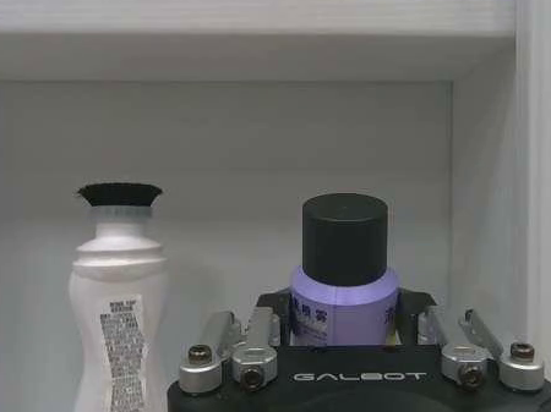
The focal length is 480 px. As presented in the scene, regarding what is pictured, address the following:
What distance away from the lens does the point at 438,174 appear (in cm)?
27.1

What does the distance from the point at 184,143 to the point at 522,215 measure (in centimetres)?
18.2

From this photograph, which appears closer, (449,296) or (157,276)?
(157,276)

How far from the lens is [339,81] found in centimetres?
26.8

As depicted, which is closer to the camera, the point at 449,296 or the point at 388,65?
the point at 388,65

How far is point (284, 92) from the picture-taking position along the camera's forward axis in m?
0.273

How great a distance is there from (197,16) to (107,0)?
0.034 m

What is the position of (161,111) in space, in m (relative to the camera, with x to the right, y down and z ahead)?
(-0.064, -0.054, 0.279)

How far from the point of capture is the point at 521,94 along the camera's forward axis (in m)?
0.173

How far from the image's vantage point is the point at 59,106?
281 millimetres

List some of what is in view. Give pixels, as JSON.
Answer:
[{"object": "black round cap", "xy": [344, 274]}]

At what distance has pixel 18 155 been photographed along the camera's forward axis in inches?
11.17

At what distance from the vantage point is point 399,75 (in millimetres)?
246

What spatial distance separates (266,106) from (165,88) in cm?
5.8

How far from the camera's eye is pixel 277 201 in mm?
278

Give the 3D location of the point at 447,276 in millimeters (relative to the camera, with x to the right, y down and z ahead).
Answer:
(100, 41, 273)

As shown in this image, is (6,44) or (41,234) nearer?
(6,44)

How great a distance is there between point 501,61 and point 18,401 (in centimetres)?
31.2
